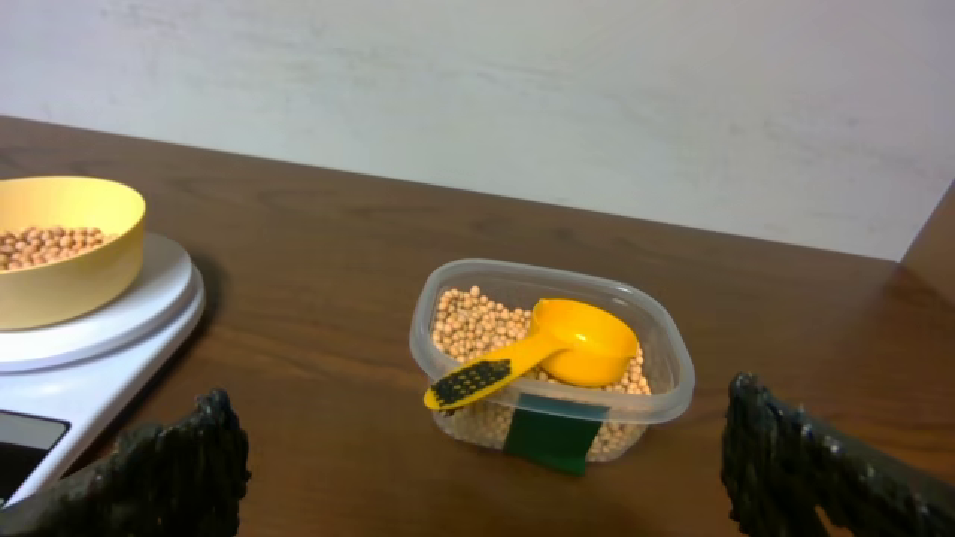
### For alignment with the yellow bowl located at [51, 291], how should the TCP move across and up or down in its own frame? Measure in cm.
21.9 cm left and 4.4 cm down

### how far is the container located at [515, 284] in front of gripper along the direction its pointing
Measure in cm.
22.7 cm

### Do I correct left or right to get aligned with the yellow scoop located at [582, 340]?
Right

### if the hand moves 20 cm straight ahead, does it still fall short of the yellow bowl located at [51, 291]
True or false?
False

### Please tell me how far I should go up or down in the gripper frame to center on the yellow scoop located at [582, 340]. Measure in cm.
8.9 cm down

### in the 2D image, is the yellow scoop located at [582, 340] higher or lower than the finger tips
Higher

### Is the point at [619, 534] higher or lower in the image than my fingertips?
Lower

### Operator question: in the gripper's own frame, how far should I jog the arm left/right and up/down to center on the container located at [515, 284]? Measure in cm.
2.8 cm right and 7.9 cm down

